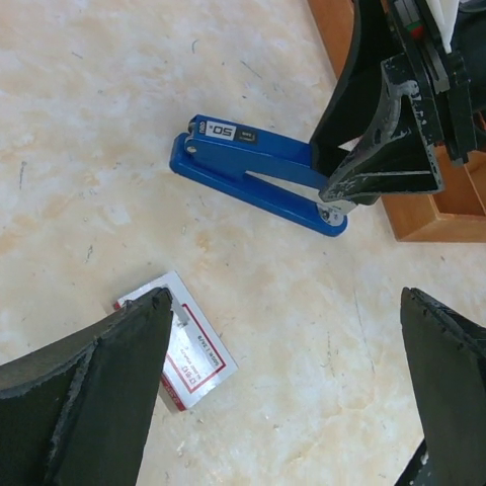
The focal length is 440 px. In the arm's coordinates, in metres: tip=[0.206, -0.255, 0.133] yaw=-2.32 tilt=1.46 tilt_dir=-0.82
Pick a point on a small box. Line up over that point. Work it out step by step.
Small box: pixel (197, 361)
Where the gripper would land: (171, 377)
Offset right in the image ≈ 0.014 m
Offset up in the image ≈ 0.010 m
Image right, in the arm's axes = (cos(yaw), sin(yaw)) = (cos(-2.32), sin(-2.32)) = (-0.681, -0.732)
Image up, in the arm's axes = (-sin(yaw), cos(yaw)) = (0.732, -0.681)
Move = offset right · image right + offset up · image up = 0.014 · (-0.681, -0.732) + 0.010 · (0.732, -0.681) = (-0.002, -0.017) m
New position = tip + move = (0.206, -0.255) + (-0.002, -0.017) = (0.204, -0.272) m
Distance to move = √((-0.002)² + (-0.017)²) = 0.017 m
Lined up already (within 0.02 m)? 0.017 < 0.02, so yes
